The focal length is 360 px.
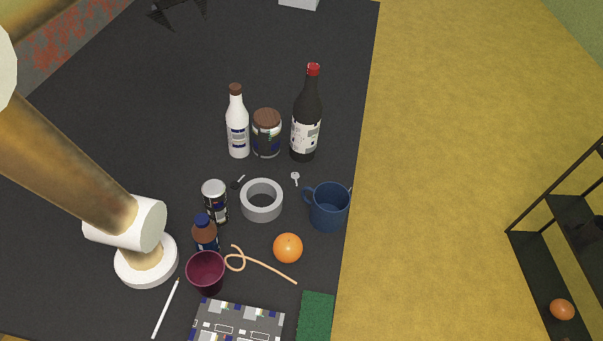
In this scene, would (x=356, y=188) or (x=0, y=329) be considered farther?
(x=356, y=188)

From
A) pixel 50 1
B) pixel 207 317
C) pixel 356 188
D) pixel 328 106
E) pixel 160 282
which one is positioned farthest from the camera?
pixel 356 188

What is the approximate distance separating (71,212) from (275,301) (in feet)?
1.448

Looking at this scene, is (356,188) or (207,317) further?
(356,188)

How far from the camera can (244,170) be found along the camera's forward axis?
1.005 meters

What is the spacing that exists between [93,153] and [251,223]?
1.622 ft

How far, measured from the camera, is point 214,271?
0.799m

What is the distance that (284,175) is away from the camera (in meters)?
1.006

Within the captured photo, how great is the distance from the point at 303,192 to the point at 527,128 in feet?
6.158

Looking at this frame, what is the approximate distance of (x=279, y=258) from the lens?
31.88 inches

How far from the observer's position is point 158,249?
76.0 cm

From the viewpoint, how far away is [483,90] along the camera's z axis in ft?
7.792

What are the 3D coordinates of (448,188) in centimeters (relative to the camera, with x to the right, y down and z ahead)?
(73.9, 9.1, 181.7)

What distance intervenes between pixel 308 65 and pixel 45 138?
56.7 centimetres

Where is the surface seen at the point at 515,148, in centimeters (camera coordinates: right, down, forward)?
(121.7, -12.7, 205.0)

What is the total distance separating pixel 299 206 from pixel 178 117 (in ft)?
1.590

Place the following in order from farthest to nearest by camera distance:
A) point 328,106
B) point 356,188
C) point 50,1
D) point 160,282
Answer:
point 356,188
point 328,106
point 160,282
point 50,1

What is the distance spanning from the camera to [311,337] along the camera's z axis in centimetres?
72.1

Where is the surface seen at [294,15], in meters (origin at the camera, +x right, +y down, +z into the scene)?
(-0.032, -0.673, 1.572)

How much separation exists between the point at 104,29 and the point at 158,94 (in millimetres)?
459

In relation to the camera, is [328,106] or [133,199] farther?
[328,106]

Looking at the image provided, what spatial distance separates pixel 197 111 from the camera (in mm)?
1140

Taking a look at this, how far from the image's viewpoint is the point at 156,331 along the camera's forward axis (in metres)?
0.719
